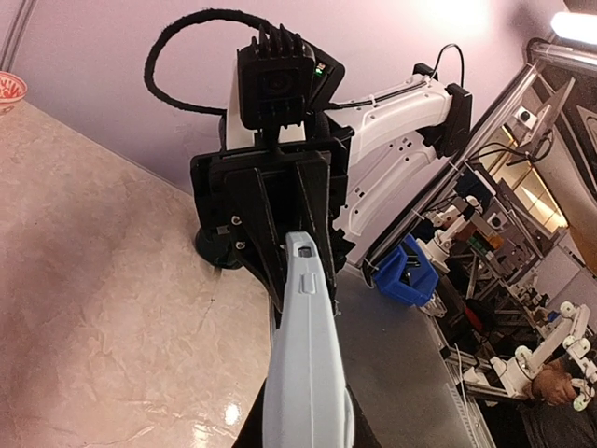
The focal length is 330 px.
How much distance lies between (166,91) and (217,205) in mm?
510

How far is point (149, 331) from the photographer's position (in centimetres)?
33.5

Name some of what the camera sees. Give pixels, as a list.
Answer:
- pale blue phone case (303, 355)

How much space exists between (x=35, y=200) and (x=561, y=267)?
4114mm

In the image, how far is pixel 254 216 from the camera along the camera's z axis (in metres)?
0.167

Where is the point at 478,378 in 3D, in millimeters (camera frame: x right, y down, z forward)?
(477, 411, 727)

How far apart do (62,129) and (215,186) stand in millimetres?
528

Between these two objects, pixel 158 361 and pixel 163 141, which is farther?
pixel 163 141

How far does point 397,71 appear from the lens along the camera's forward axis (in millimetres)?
604

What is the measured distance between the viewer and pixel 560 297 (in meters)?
2.803

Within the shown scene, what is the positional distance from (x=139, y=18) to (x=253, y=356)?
2.058 feet

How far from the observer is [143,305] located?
0.357 m

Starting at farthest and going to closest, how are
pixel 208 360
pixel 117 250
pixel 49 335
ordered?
1. pixel 117 250
2. pixel 208 360
3. pixel 49 335

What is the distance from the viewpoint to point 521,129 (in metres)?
0.665

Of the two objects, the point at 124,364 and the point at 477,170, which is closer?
the point at 124,364

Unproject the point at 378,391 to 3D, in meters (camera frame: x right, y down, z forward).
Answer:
(0.132, 0.279, 0.493)

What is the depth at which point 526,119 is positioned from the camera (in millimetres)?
639

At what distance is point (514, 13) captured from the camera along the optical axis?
0.531 meters
